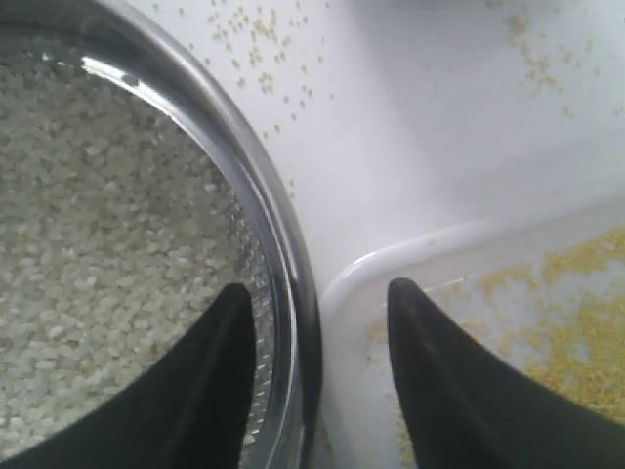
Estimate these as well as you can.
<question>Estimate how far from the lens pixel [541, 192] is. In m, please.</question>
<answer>~0.149 m</answer>
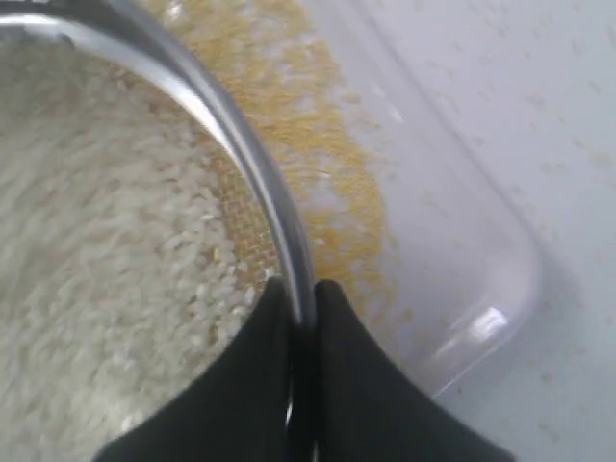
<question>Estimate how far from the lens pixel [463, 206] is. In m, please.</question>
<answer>~0.191 m</answer>
